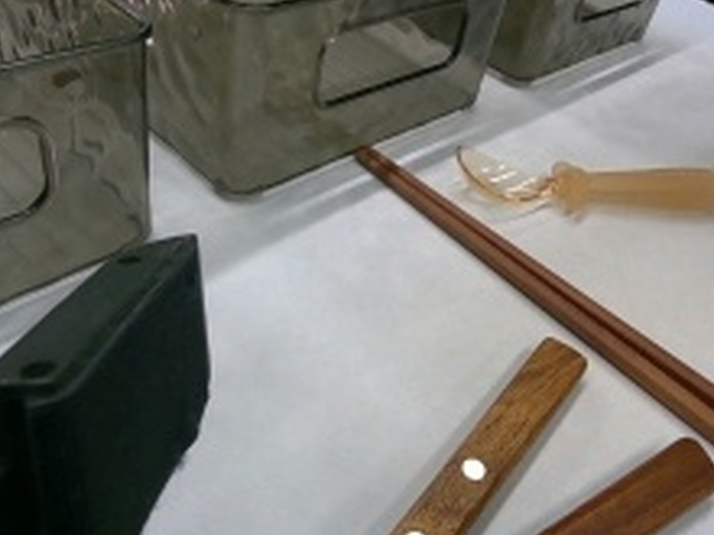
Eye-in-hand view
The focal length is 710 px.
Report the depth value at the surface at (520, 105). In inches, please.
around 13.9 inches
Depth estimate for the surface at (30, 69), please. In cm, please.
around 17.2 centimeters
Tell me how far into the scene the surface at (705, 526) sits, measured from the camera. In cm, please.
around 19.0 centimeters
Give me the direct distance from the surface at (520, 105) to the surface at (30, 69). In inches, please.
around 9.7 inches
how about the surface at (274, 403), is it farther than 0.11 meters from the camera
yes
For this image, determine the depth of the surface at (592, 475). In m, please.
around 0.198 meters
